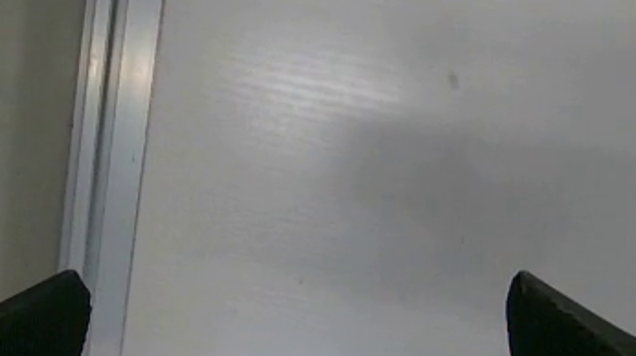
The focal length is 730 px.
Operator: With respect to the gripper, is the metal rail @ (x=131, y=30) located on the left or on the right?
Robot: left
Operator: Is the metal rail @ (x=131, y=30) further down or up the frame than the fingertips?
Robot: up
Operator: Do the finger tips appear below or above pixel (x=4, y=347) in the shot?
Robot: above
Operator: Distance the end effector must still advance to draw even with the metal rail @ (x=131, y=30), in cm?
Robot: 23.6
